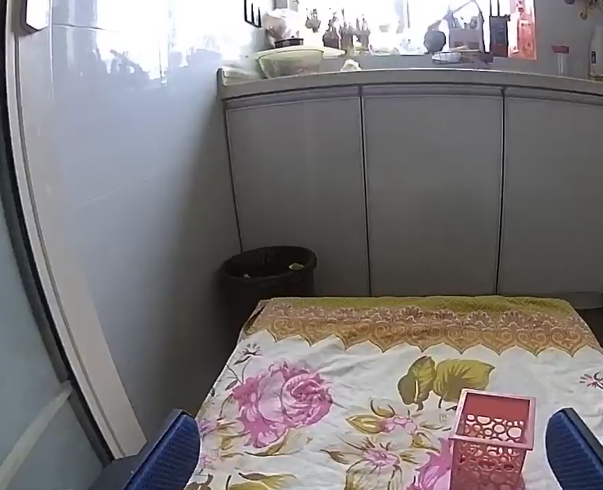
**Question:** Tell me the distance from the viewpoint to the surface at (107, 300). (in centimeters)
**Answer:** About 69.0cm from the camera.

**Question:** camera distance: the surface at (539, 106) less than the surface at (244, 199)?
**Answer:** yes

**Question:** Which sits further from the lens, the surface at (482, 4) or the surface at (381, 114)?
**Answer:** The surface at (482, 4), I'd say.

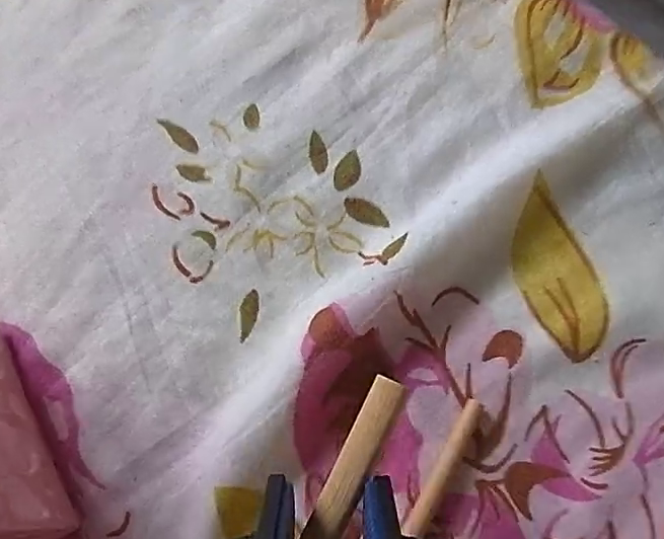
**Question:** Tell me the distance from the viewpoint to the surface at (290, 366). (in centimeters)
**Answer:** About 15.3cm from the camera.

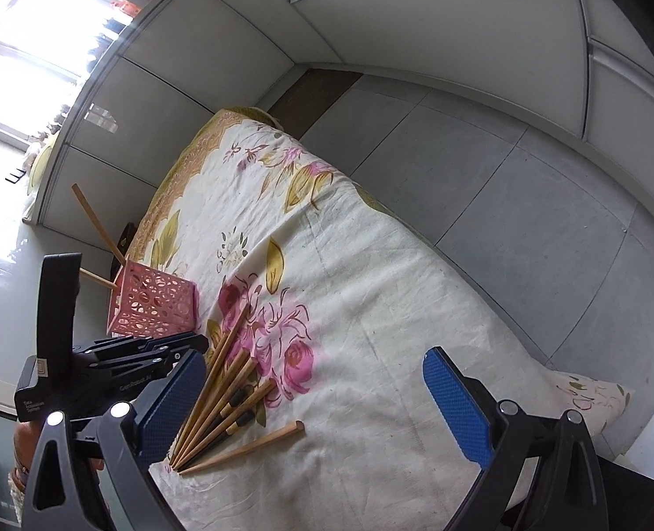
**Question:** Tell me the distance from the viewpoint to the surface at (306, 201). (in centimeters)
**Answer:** About 24.2cm from the camera.

